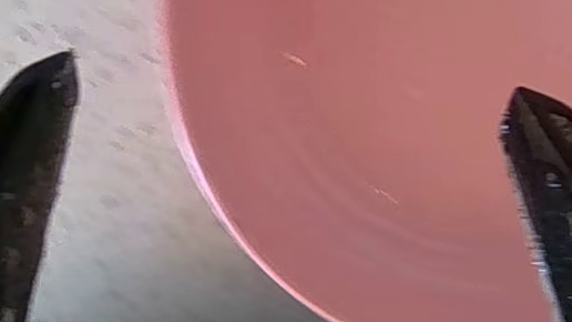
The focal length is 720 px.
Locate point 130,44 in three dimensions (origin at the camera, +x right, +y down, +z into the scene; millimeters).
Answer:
(-39, -29, 175)

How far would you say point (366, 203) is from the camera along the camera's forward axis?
0.191 metres

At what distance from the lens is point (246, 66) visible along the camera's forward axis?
0.170 meters

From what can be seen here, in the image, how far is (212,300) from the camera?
0.213m

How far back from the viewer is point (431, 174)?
7.75 inches

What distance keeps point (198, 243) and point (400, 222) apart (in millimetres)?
56

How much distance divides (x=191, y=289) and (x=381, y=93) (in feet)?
0.259

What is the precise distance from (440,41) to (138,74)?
76 millimetres

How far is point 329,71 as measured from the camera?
0.579 feet

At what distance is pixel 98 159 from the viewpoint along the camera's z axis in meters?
0.187

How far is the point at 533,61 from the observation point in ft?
0.628

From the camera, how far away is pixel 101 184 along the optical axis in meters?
0.190

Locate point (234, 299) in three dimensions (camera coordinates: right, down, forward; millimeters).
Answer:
(-16, 40, 214)

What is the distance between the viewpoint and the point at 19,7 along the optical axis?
0.166 m

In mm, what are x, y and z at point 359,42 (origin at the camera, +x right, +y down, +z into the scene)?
(18, -29, 177)
